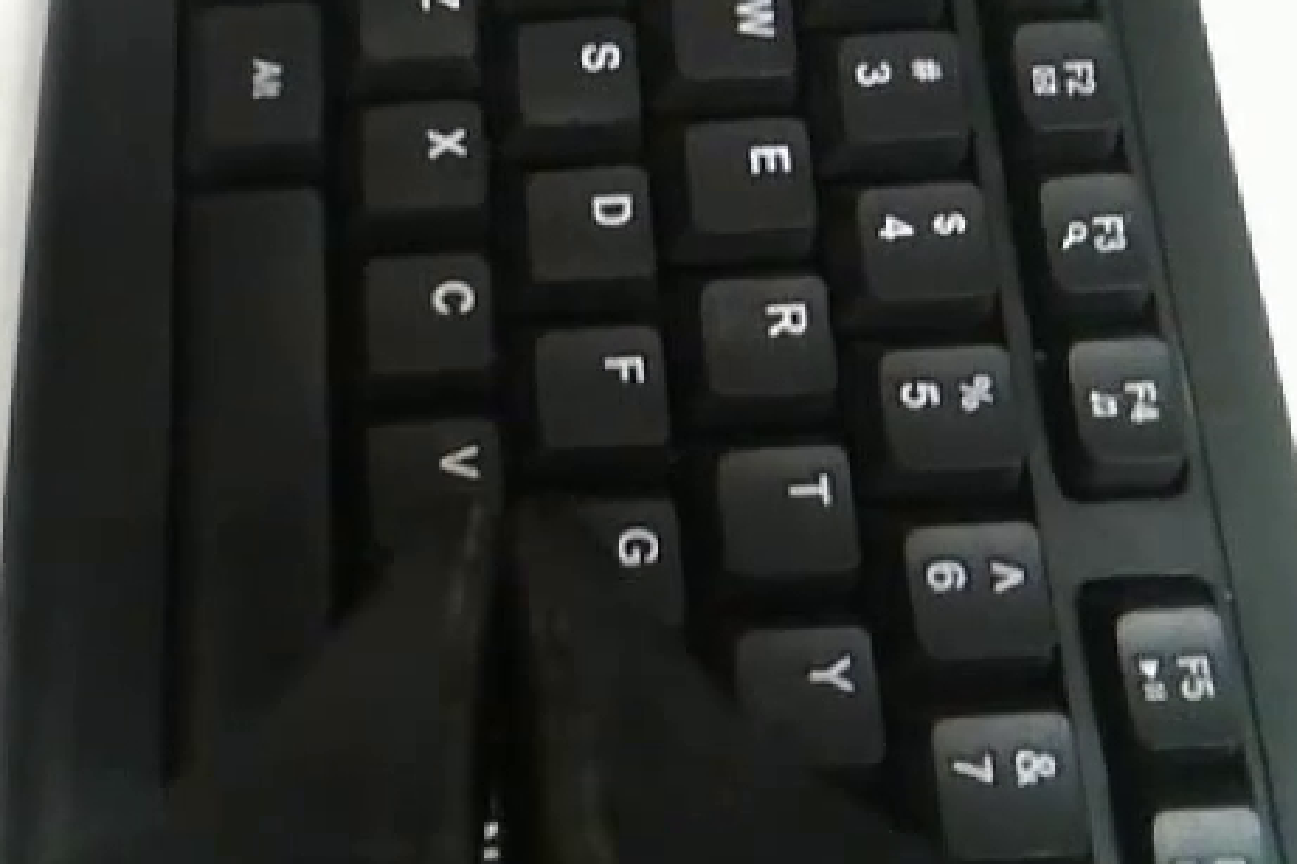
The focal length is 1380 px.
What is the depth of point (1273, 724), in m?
0.142
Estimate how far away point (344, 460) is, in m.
0.152
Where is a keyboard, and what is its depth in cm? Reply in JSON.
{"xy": [631, 91], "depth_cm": 16.1}
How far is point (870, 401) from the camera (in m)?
0.151
